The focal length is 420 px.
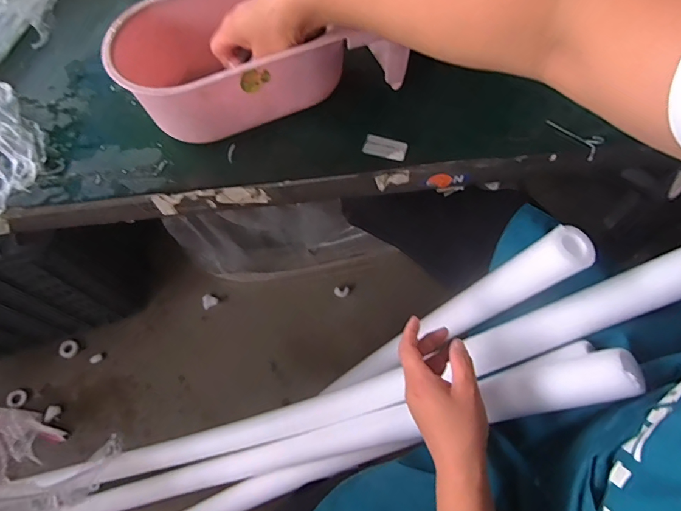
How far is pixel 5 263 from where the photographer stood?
2.514 ft

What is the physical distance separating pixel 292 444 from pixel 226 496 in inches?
8.29

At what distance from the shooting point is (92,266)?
3.371ft

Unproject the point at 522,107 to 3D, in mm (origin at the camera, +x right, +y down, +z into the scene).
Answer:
(203, -164, 459)

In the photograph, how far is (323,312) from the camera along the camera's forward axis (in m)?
1.122

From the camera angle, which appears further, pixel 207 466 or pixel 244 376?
pixel 244 376

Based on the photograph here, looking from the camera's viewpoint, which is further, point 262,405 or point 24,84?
point 262,405

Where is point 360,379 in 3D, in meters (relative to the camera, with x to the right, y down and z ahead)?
(0.031, 0.188, 0.642)

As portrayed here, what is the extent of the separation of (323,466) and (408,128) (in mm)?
509

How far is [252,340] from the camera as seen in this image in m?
1.078

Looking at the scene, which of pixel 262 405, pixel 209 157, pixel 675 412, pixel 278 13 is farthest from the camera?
pixel 262 405

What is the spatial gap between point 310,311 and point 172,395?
0.386 meters

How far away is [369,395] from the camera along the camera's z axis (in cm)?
60.2

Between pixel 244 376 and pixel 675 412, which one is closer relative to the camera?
pixel 675 412

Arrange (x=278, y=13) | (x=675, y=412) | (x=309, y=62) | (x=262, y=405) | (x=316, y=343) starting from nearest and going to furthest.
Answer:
(x=675, y=412) < (x=278, y=13) < (x=309, y=62) < (x=262, y=405) < (x=316, y=343)

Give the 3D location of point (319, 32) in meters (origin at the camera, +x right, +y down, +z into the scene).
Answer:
(-0.019, -0.207, 0.386)

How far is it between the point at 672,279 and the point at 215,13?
21.08 inches

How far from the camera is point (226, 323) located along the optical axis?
3.633ft

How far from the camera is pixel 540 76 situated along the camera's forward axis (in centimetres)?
30.2

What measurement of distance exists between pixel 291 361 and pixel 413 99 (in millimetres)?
764

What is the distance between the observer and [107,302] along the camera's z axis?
1040 mm

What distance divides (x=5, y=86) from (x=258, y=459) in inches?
24.77

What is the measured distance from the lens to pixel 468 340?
1.700ft
